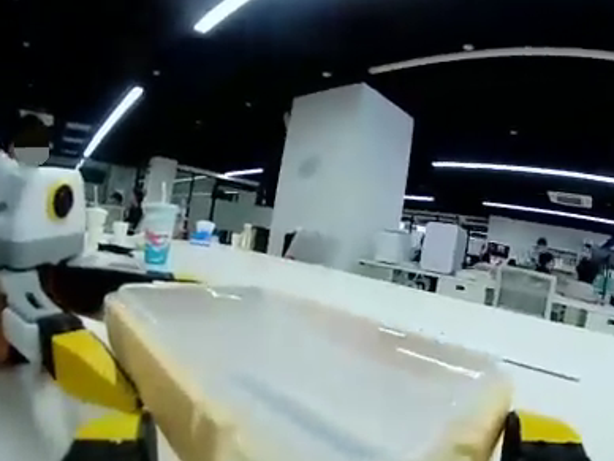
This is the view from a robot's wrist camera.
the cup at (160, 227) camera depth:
0.799 m.
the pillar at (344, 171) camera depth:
3.182 m.
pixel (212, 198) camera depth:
5.120 m.
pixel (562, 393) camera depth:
0.261 m.
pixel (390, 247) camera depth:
2.817 m.
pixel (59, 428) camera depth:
0.125 m.
